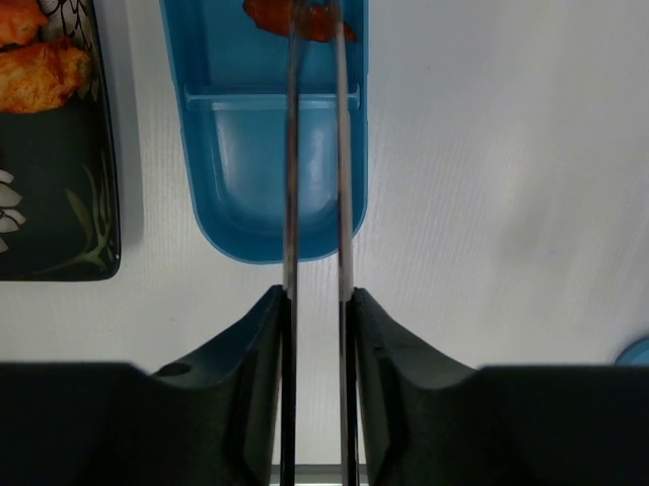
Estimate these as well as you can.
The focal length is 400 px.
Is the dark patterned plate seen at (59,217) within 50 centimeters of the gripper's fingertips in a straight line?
yes
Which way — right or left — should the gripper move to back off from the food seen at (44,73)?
right
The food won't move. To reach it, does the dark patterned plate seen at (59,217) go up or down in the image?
up
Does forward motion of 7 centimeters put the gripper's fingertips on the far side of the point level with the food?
no
